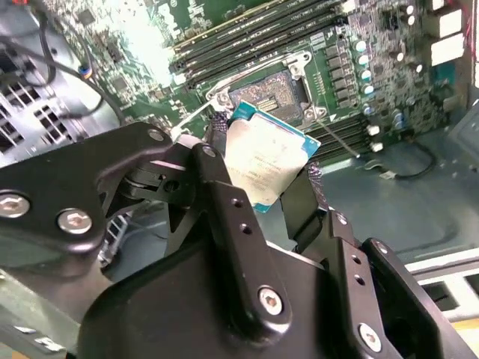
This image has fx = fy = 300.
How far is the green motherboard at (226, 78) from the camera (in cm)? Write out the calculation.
Actual span ≈ 32.4 cm
Endpoints: (96, 78), (453, 78)
Span in pixels = 453 − 96 = 357 px
Depth = focal length × actual span ÷ span in pixels = 300 × 32.4 ÷ 357 = 27.2 cm
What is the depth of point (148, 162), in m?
0.097
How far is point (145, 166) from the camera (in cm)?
9.7
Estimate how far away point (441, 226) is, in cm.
21.7
